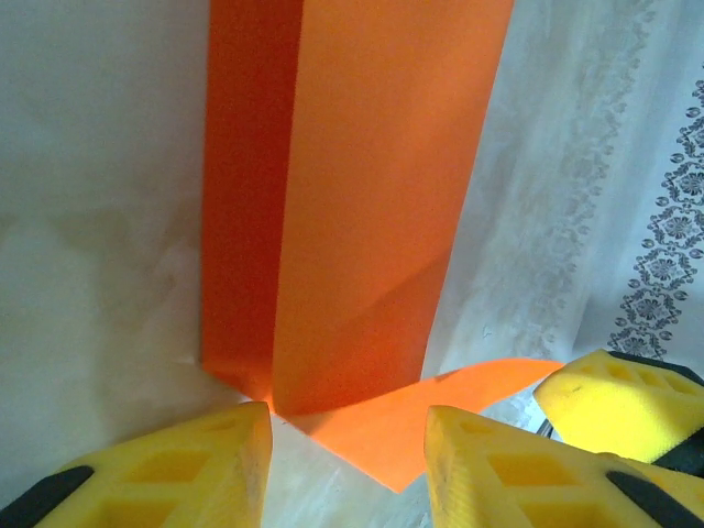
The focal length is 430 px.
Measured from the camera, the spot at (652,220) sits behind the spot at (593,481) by 53.1 centimetres.
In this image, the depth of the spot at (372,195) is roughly 10.5 centimetres.
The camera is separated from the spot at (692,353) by 57.8 centimetres.
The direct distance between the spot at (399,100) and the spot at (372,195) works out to 2.3 centimetres.
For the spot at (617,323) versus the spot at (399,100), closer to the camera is the spot at (399,100).
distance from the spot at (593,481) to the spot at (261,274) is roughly 6.4 centimetres
